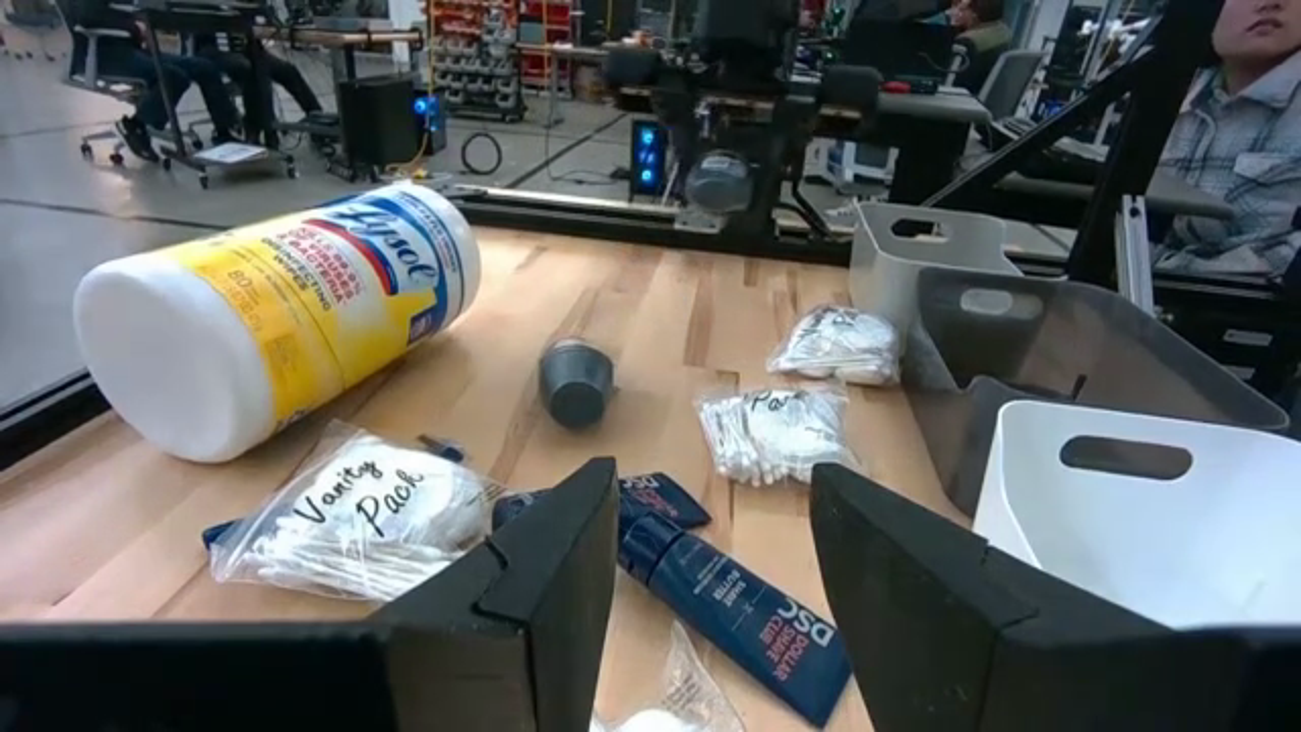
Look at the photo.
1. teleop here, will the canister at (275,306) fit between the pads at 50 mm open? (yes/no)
No
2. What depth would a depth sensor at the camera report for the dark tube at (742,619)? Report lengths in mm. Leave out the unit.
263
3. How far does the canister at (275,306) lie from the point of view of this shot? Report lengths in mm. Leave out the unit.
318
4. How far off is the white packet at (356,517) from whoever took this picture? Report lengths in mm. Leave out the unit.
271
